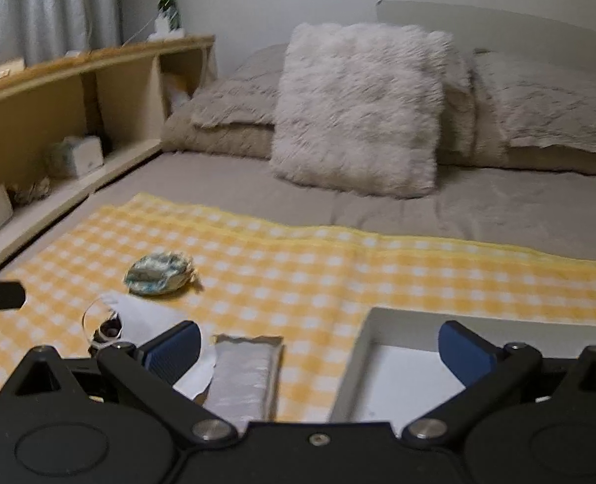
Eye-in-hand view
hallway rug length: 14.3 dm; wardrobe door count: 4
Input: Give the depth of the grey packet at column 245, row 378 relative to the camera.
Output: ~329 mm
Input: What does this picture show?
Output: A gripper with two dark fingers is held over a bed where a few small items and a shallow tray sit on a checked cloth, with pillows and a shelf behind.
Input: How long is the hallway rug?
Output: 14.3 dm
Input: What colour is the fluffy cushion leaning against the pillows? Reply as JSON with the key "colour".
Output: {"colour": "beige"}
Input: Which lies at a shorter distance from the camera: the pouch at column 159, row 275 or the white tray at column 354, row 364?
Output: the white tray
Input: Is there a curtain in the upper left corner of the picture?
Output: Yes, a grey curtain hangs there.
